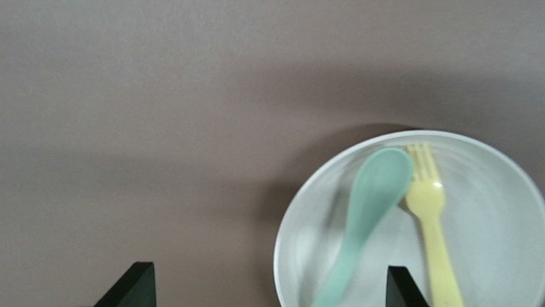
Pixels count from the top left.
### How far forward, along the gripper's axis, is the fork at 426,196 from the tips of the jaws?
Estimated 118 mm.

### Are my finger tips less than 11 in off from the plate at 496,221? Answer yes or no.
Yes

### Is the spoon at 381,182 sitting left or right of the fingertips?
The answer is right.

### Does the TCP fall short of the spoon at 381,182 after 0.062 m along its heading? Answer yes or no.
Yes

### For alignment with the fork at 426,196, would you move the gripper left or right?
I'd say right.

